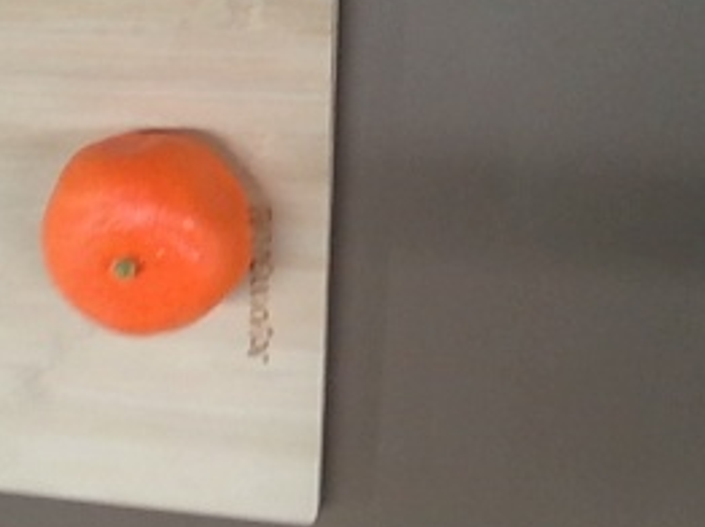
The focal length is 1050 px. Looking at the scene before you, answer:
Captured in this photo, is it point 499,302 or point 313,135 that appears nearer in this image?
point 313,135

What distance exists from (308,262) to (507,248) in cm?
7.9

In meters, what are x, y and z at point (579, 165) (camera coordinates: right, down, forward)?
(0.084, -0.036, 0.403)

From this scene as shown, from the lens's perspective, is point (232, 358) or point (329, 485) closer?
point (232, 358)

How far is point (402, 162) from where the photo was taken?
0.408 metres

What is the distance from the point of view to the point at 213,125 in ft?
1.290

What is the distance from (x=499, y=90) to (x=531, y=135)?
0.071 feet

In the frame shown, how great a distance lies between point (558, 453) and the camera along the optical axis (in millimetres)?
459

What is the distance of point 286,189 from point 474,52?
0.086 m

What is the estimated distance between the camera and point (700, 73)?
384 millimetres

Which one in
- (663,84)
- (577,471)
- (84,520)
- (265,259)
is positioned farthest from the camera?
(84,520)

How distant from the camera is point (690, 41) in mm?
380

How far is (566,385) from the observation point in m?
0.444

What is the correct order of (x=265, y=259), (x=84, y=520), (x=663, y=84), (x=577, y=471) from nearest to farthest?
(x=663, y=84), (x=265, y=259), (x=577, y=471), (x=84, y=520)

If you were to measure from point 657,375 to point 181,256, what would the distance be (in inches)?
8.15

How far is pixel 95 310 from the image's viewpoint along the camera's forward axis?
0.367m

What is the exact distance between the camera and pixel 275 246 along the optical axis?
1.355 feet

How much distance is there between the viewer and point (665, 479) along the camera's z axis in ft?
1.509

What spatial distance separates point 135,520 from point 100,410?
2.88 inches

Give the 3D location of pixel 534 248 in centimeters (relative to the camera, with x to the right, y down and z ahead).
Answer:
(7.0, -0.5, 41.8)

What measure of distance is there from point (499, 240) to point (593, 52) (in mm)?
80

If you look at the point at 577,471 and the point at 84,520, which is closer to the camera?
the point at 577,471

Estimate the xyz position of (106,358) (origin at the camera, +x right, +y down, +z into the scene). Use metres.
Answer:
(-0.107, 0.042, 0.444)
